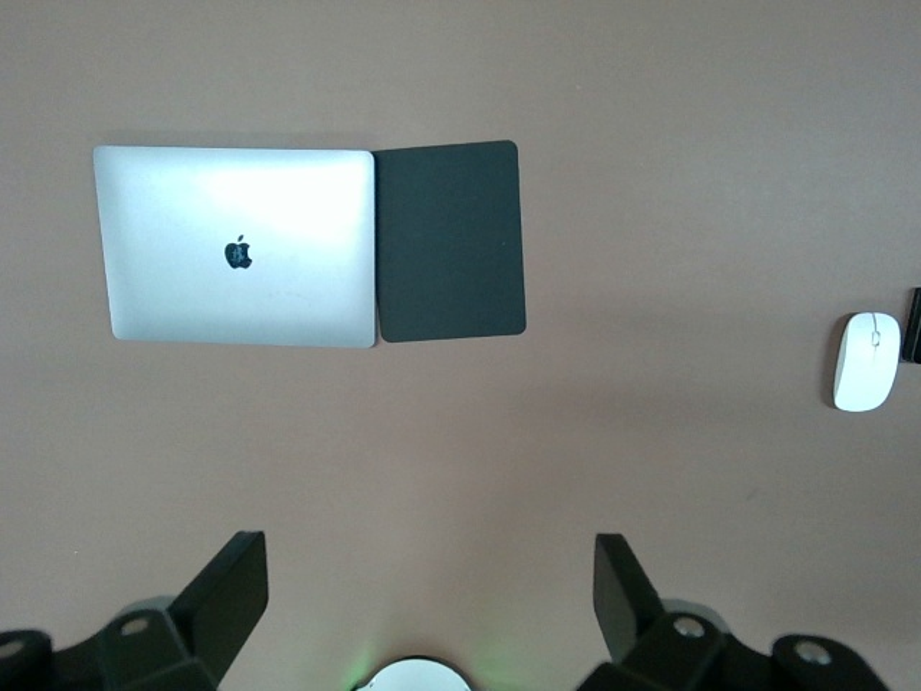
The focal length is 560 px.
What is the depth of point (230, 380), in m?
0.65
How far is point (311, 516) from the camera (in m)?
0.68
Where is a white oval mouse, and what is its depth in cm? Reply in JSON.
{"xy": [867, 362], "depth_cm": 60.3}
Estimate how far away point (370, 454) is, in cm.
66.4
